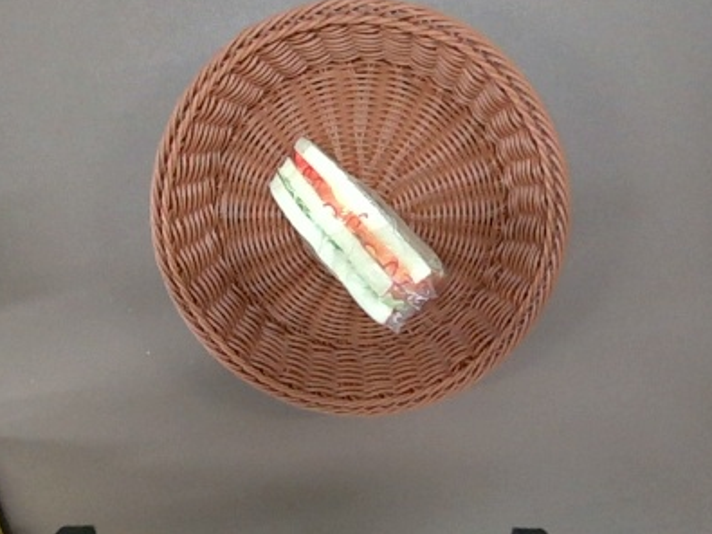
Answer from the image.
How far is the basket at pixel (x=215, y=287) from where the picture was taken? 53 cm
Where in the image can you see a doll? This photo doesn't show any doll.
